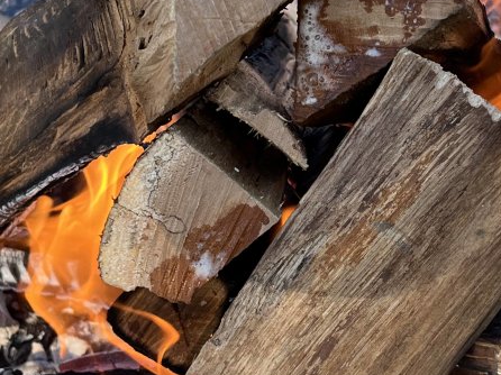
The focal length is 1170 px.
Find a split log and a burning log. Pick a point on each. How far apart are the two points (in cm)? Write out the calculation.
Split log: at (191, 206), depth ≈ 78.1 cm
Burning log: at (374, 40), depth ≈ 81.2 cm
Offset in the image plane ≈ 16.8 cm
Depth offset = 81.2 - 78.1 = 3.1 cm
Distance = √(offset in the image plane² + depth offset²) = √(16.8² + 3.1²) = 17.1 cm
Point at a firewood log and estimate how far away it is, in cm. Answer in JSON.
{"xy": [347, 323], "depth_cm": 74.1}
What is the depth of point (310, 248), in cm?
74.9
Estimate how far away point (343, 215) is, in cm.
74.9
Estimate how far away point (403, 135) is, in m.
0.750
